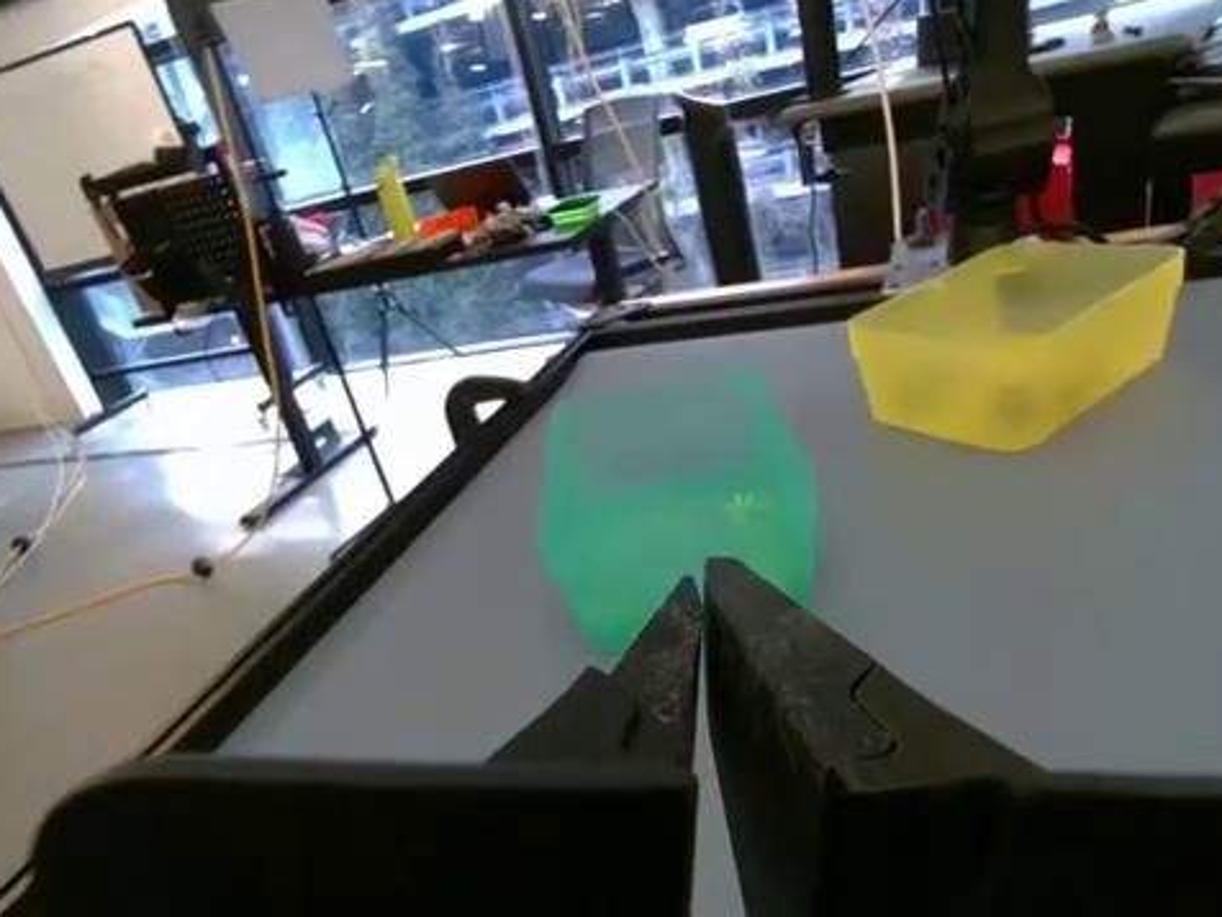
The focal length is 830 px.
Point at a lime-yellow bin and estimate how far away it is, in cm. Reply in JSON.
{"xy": [997, 350], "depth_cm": 41.8}
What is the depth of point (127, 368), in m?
4.276
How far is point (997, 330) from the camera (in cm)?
59.4
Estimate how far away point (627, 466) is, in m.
0.487
